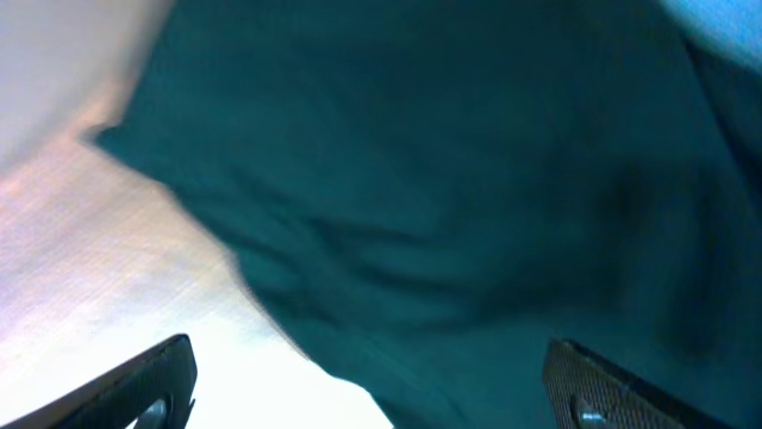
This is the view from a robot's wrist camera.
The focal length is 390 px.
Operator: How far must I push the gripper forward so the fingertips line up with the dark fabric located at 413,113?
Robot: roughly 182 mm
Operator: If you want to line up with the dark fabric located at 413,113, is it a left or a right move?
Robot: right
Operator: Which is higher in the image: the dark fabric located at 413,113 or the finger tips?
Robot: the dark fabric located at 413,113
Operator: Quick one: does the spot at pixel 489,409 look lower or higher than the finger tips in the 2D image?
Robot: lower
